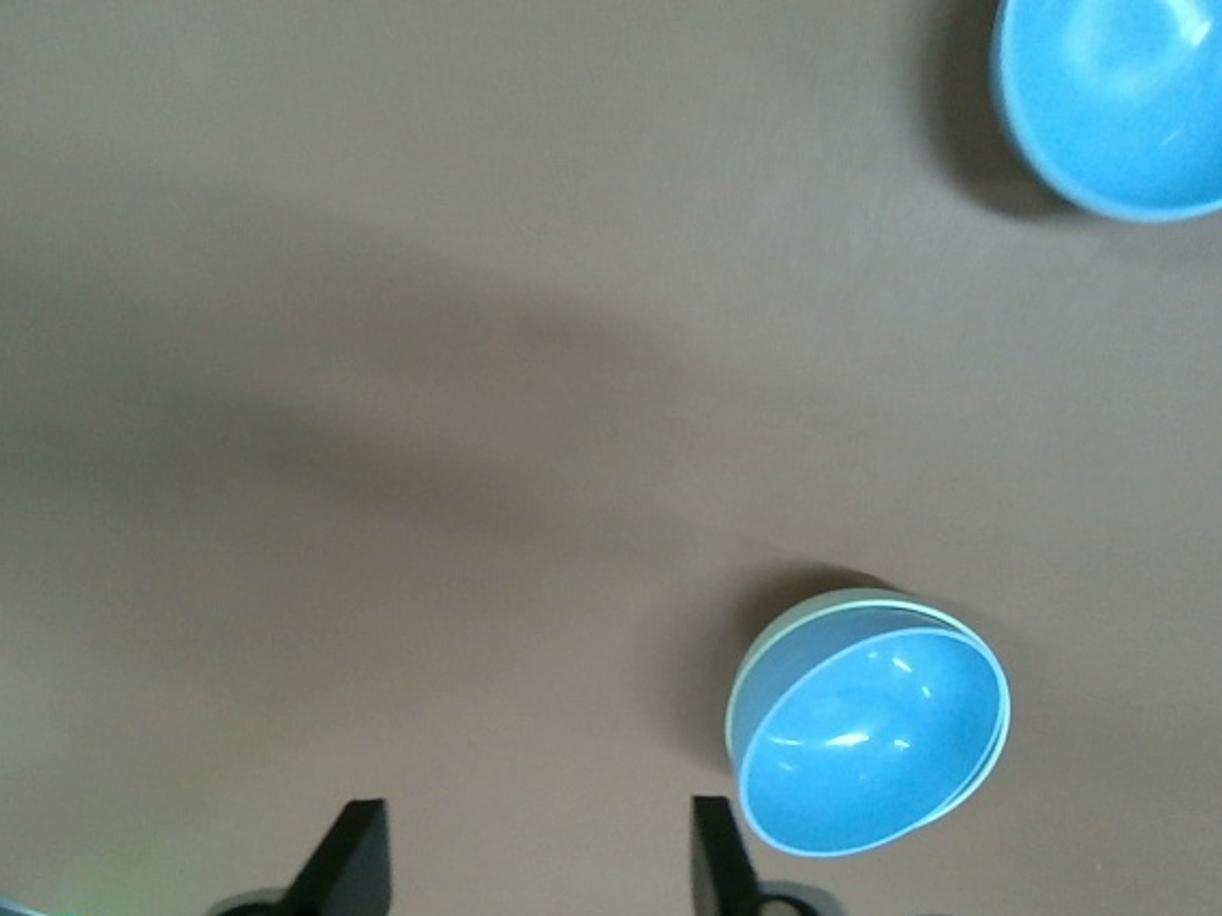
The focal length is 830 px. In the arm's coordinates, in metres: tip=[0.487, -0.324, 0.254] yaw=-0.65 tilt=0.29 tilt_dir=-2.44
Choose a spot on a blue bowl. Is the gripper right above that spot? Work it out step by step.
Blue bowl: pixel (869, 707)
Where the gripper would land: (604, 454)
Gap right in the picture ≈ 0.135 m
Gap up in the picture ≈ -0.127 m
Picture right, in the arm's axes = (cos(yaw), sin(yaw)) = (cos(-0.65), sin(-0.65)) = (0.796, -0.605)
Picture up, in the arm's axes = (-sin(yaw), cos(yaw)) = (0.605, 0.796)
Move = gap right × picture right + gap up × picture up = 0.135 × (0.796, -0.605) + (-0.127) × (0.605, 0.796) = (0.031, -0.183) m
Target = tip + move = (0.487, -0.324) + (0.031, -0.183) = (0.518, -0.507) m
Length of the move = √(0.031² + (-0.183)²) = 0.186 m
Lined up (within 0.02 m)? 0.186 ≥ 0.02, so no
